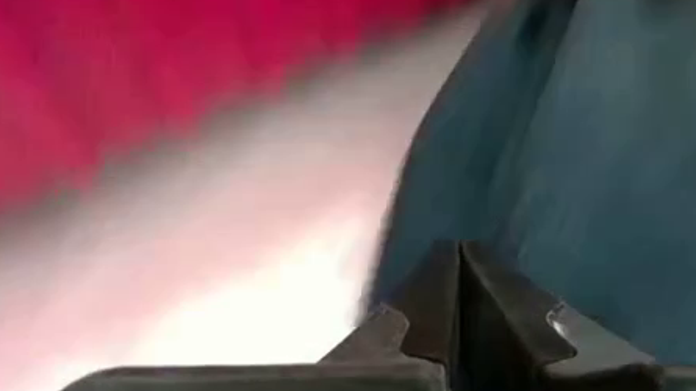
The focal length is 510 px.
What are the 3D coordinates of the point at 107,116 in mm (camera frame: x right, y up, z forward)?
(-65, 22, 145)

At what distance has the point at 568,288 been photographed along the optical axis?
0.469 ft

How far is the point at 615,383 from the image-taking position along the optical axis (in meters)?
0.038

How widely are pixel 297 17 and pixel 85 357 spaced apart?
111 mm

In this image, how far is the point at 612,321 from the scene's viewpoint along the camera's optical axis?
14.0cm

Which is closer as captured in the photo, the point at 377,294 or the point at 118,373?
the point at 118,373

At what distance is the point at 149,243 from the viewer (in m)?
0.159

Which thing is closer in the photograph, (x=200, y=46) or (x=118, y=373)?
(x=118, y=373)

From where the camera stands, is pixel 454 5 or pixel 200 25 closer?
pixel 200 25

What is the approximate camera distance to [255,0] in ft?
0.470

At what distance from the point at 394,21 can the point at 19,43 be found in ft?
0.389

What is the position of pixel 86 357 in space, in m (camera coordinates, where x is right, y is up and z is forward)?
(-0.067, -0.042, 0.140)

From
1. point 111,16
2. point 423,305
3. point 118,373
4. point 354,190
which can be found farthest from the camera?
point 354,190

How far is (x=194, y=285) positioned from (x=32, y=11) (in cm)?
7.9

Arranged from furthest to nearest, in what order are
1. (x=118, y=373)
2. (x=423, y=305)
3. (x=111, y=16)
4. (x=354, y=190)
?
(x=354, y=190), (x=111, y=16), (x=423, y=305), (x=118, y=373)

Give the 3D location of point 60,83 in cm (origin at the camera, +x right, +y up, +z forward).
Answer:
(-6.8, 2.7, 12.9)

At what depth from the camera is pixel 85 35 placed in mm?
123

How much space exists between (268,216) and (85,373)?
0.062 m

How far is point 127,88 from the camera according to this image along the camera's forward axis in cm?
14.2

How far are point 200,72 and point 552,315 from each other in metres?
0.122

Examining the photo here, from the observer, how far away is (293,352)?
0.141 metres

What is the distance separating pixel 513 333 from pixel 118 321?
0.117 metres

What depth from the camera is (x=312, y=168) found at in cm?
17.5
